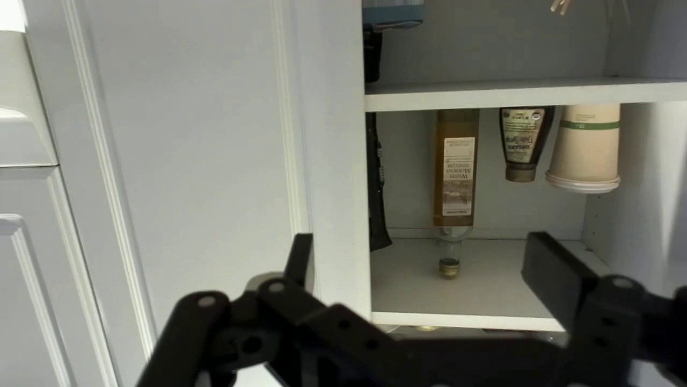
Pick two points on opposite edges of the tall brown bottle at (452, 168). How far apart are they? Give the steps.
Real span ≈ 5.3 cm
Opposite edges: (434, 168), (475, 170)
Span in the image = √((475 - 434)² + (170 - 168)²) = 41 px
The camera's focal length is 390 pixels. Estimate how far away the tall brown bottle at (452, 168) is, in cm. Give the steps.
Depth = focal length × real span / span in the image = 390 × 5.3 / 41 = 50.4 cm
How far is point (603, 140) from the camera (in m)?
0.498
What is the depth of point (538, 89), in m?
0.424
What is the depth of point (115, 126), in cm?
44.8
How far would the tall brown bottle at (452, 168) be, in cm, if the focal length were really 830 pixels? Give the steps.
Depth = focal length × real span / span in the image = 830 × 5.3 / 41 = 107.3 cm
